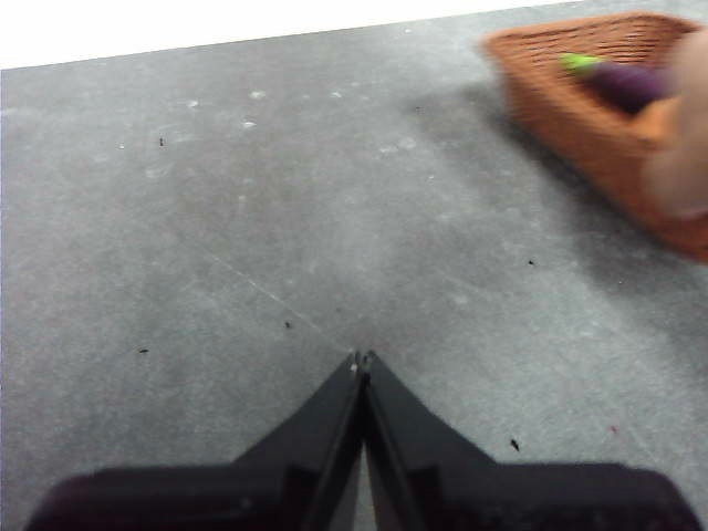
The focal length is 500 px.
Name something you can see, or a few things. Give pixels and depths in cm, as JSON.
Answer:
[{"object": "green stem", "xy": [576, 63], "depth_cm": 40.3}, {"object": "basket", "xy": [575, 106], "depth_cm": 32.6}]

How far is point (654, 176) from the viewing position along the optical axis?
260 mm

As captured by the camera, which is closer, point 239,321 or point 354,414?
point 354,414

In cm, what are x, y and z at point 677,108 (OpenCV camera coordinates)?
(14.4, -7.2, 23.1)

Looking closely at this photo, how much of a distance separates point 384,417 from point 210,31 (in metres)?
0.69

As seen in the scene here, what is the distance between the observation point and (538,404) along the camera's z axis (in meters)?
0.22

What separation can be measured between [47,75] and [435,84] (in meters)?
0.45

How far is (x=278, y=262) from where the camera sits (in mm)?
306

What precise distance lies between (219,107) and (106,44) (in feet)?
0.85

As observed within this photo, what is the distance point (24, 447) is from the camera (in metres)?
0.21

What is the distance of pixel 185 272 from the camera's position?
30.3cm

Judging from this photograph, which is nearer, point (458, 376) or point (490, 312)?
point (458, 376)

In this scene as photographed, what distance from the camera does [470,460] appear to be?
0.257ft

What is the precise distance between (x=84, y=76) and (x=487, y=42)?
45.4 cm

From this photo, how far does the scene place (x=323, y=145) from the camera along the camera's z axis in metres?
0.43

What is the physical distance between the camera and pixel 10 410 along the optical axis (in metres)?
0.23

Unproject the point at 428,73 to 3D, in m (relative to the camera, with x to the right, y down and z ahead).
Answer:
(0.073, -0.212, 0.554)

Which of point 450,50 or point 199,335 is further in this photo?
point 450,50
